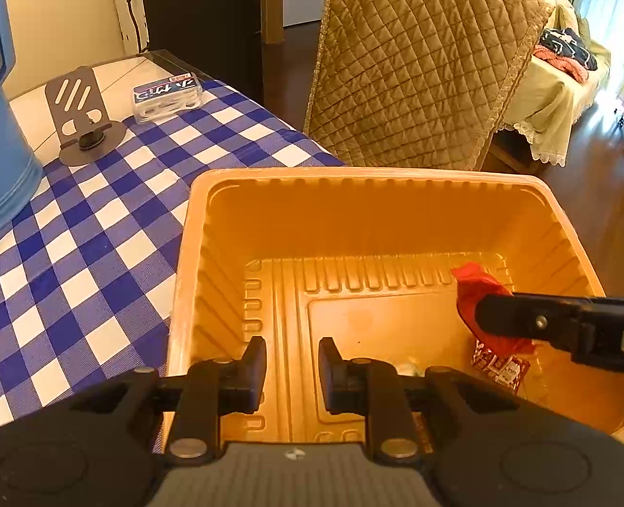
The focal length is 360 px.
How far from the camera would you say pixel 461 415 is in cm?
6.7

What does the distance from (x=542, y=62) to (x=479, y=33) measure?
47.64 inches

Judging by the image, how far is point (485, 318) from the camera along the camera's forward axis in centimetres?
16.1

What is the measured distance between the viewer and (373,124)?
0.738m

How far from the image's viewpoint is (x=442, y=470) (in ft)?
0.165

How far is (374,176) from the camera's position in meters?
0.235

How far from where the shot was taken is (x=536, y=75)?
121.3 cm

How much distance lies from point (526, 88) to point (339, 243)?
5.194 ft

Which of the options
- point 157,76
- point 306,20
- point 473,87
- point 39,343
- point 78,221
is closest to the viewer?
point 39,343

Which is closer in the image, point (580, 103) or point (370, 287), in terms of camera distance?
point (370, 287)

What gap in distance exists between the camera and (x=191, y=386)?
0.268 ft

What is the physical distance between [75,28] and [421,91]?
2.963ft

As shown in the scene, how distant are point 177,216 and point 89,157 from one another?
0.531 ft

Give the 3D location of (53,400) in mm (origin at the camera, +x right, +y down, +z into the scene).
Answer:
(-176, 101, 184)

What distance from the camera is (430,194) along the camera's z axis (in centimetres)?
24.6

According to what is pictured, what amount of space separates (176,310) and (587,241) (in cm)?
189.4

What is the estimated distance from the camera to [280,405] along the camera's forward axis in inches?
8.06

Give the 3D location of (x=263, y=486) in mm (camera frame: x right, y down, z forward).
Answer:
(-8, 39, 50)

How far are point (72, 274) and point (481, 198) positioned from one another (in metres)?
0.329

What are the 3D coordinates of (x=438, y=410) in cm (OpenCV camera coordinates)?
(3.1, 3.8, 7.7)

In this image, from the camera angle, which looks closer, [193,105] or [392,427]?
[392,427]

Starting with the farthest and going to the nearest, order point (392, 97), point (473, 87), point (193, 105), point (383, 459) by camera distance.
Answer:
point (392, 97), point (473, 87), point (193, 105), point (383, 459)

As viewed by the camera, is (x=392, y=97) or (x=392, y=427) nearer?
(x=392, y=427)
